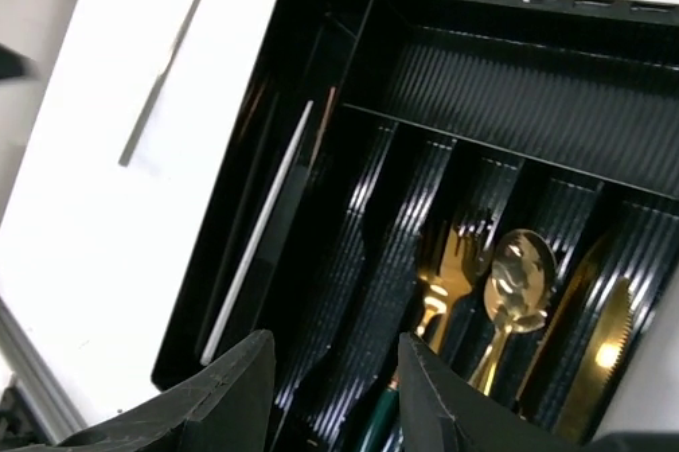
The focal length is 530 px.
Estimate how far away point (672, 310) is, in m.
0.268
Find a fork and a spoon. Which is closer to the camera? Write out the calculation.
Fork: at (452, 265), depth ≈ 30.7 cm
Spoon: at (518, 292), depth ≈ 27.8 cm
Depths: 27.8 < 30.7
Closer to the camera: spoon
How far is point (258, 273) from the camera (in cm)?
42.3
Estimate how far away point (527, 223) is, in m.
0.303
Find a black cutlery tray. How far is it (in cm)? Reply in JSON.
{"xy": [574, 119], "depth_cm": 29.7}
